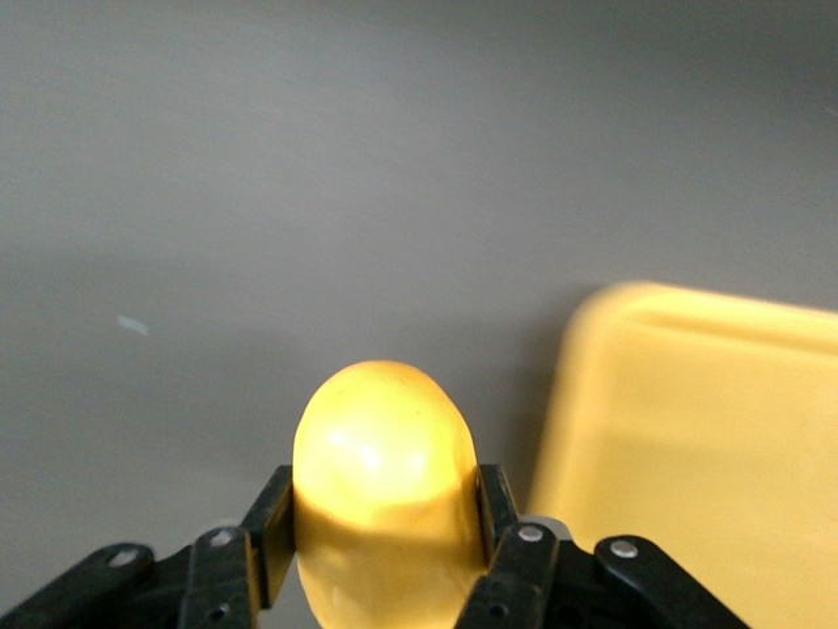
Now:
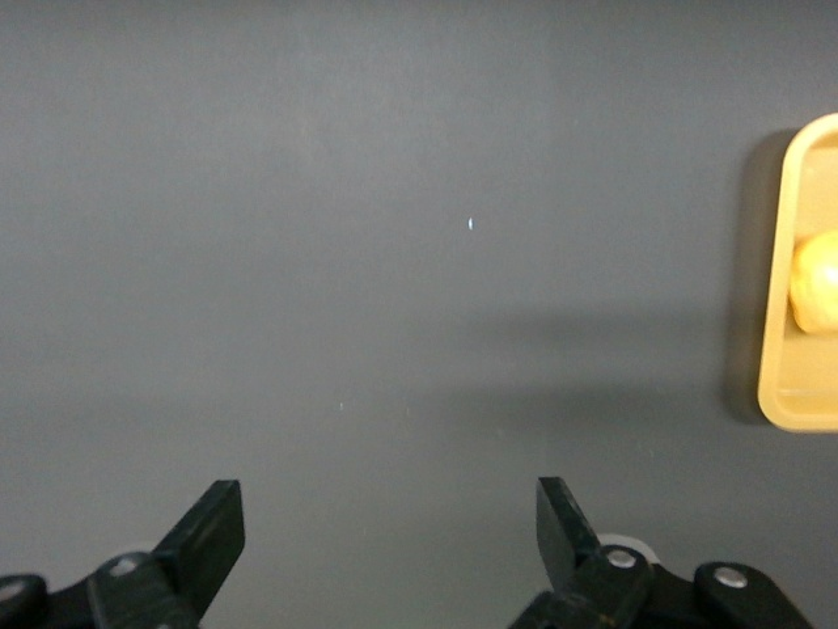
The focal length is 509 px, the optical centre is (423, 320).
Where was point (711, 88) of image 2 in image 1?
[485, 199]
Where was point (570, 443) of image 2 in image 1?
out of view
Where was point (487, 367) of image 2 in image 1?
[136, 526]
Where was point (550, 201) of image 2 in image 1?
[240, 312]
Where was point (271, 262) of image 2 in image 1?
out of view
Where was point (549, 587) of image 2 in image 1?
on the gripper
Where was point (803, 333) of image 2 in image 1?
hidden
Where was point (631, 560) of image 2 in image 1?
on the gripper
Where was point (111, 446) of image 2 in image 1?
out of view
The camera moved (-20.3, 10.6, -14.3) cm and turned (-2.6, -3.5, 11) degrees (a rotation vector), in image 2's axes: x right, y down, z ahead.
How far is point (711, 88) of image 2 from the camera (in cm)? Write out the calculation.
In image 1: (485, 199)
Lens distortion: small
With the camera's turn undone = (485, 199) rotated by (2.6, 3.5, -11) degrees = (491, 160)
Parallax in x = 491 - 711 = -220 px
Pixels from centre = 491 - 423 = 68 px
Depth = (focal length * move right - pixels from centre * move ahead) / parallax = (509 * (-20.3) - 68 * (-14.3)) / (-220) = (-10332.7 - (-972.4)) / (-220) = -9360.3 / (-220) = 42.5 cm
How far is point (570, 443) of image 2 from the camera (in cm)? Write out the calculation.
In image 1: out of view, so can't triangulate
Depth: about 50.3 cm
